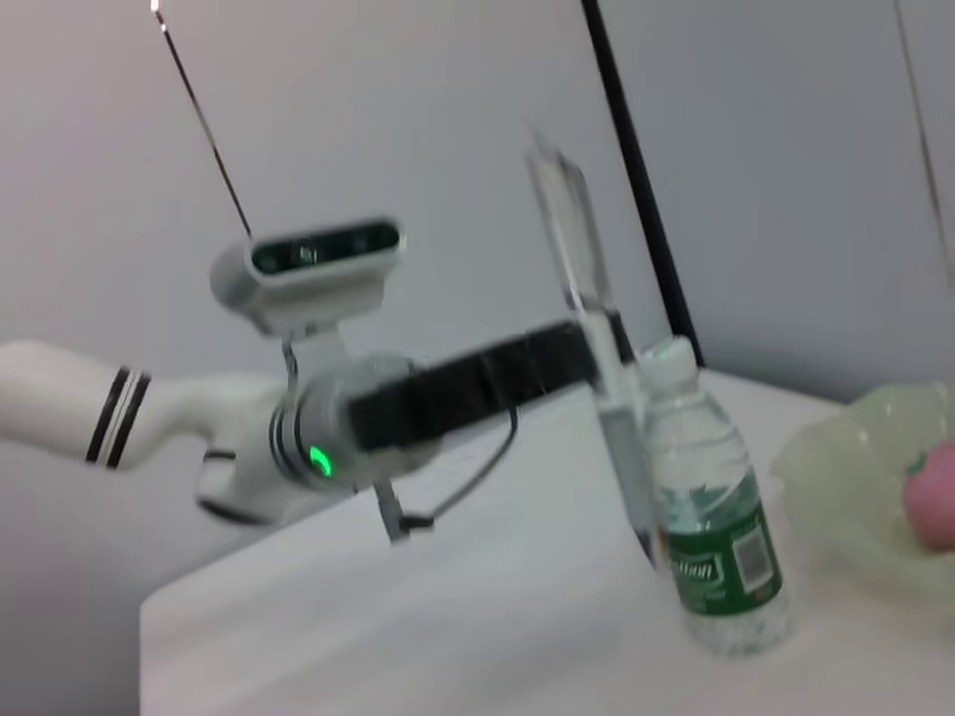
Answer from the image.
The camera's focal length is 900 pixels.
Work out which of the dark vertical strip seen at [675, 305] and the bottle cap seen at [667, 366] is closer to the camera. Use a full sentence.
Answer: Measured from the camera, the closer of the dark vertical strip seen at [675, 305] and the bottle cap seen at [667, 366] is the bottle cap.
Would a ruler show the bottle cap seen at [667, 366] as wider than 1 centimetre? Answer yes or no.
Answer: Yes.
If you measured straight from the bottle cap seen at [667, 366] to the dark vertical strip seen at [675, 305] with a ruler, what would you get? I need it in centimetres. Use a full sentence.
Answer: The straight-line distance between the bottle cap seen at [667, 366] and the dark vertical strip seen at [675, 305] is 57.4 centimetres.
